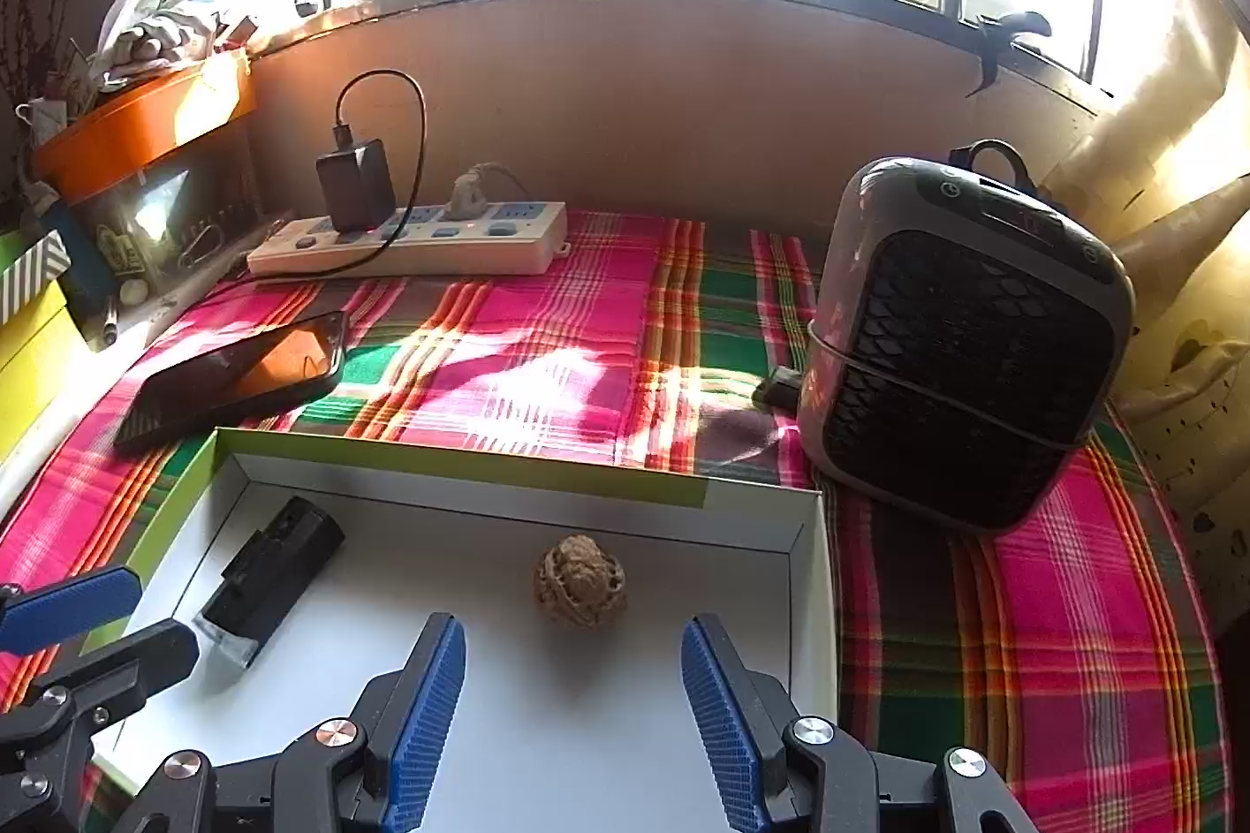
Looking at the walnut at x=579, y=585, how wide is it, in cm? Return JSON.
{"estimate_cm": 2.8}
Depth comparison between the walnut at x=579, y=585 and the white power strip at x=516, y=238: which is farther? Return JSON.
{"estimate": "white power strip"}
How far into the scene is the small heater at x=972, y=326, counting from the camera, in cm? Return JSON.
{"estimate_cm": 12.9}
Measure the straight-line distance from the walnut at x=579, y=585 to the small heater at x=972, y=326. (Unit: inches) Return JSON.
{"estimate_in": 5.8}
